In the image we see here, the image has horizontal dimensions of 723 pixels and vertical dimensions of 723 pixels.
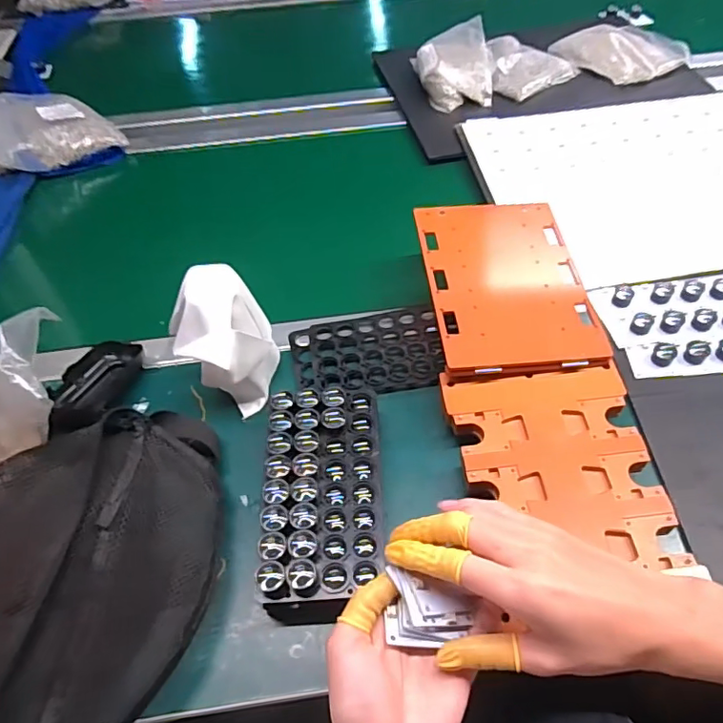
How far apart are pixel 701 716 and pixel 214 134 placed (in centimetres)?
109.8

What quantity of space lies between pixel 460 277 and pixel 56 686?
0.499 meters

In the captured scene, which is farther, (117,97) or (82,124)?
(117,97)

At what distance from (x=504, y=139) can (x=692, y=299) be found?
36.8 cm

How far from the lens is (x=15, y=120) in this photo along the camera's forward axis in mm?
876

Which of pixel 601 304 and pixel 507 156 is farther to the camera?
pixel 507 156

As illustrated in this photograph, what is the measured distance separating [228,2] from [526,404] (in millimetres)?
1198

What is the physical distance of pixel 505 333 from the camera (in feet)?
1.708

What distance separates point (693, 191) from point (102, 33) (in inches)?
48.05

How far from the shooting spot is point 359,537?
0.413 meters

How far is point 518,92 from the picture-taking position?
89.2cm

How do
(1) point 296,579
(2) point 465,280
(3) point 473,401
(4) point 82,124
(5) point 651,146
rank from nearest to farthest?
(1) point 296,579, (3) point 473,401, (2) point 465,280, (5) point 651,146, (4) point 82,124

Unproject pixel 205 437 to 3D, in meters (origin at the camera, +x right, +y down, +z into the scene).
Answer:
(-0.145, 0.077, 0.514)

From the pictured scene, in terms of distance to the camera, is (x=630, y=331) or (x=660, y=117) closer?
(x=630, y=331)

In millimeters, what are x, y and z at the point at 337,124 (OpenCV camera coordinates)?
(-32, -375, 946)

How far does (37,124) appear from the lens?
0.865 meters

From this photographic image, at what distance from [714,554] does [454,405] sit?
251 millimetres

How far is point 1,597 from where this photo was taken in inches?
15.66

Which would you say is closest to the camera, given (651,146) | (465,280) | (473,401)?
(473,401)

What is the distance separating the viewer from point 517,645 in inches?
10.89

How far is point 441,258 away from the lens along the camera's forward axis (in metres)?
0.586

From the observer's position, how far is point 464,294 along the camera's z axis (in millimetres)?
552

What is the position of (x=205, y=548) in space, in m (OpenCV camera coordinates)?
(-0.126, 0.158, 0.432)
